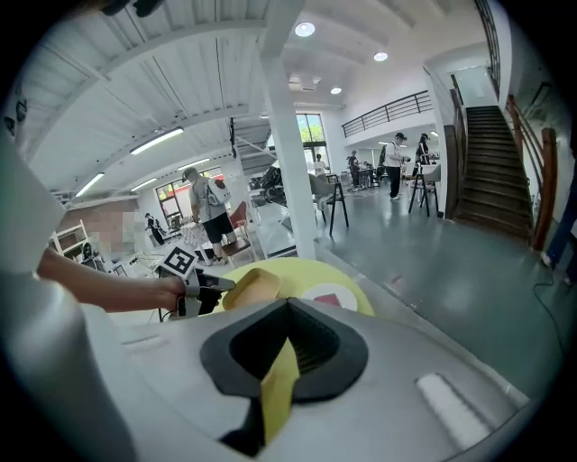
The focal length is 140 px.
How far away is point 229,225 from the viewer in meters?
2.151

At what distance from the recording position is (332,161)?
6537mm

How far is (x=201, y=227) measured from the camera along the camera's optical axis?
213.0cm

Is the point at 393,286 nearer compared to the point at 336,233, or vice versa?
the point at 393,286

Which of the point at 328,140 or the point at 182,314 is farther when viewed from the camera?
the point at 328,140

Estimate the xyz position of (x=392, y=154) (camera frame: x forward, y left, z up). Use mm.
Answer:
(2399, -2346, 1740)

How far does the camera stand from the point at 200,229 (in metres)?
2.123

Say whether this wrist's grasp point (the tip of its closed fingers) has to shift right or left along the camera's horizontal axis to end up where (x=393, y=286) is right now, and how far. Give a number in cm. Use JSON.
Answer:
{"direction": "right", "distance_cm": 72.7}

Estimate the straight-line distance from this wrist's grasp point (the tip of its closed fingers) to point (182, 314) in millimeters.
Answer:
268

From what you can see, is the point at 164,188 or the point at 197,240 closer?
the point at 197,240

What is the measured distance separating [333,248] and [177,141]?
430.1cm

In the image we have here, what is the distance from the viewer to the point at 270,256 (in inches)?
72.01

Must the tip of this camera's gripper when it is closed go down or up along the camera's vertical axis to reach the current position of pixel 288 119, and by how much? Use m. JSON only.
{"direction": "up", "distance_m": 1.198}

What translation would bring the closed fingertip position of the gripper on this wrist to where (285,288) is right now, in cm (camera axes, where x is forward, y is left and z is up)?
(32.2, 0.4, -13.3)

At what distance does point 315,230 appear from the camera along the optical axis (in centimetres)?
162.4

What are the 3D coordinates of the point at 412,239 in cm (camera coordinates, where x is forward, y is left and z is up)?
(116.7, -132.6, -8.4)

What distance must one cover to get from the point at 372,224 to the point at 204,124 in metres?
3.674

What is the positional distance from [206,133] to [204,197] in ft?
8.233

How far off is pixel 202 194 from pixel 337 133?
755.1 centimetres

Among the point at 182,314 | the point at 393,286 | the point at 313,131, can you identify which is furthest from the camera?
the point at 313,131

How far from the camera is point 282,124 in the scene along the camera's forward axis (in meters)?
1.167

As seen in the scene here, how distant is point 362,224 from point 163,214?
7162mm

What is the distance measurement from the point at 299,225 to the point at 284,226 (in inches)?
46.92

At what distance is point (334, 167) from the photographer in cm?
663.4

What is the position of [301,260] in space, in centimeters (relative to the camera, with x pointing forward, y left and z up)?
(55.8, -5.3, -11.9)

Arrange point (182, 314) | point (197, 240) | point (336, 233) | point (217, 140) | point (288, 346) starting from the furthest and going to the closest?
point (217, 140) → point (197, 240) → point (336, 233) → point (288, 346) → point (182, 314)

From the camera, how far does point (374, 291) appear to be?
31.66 inches
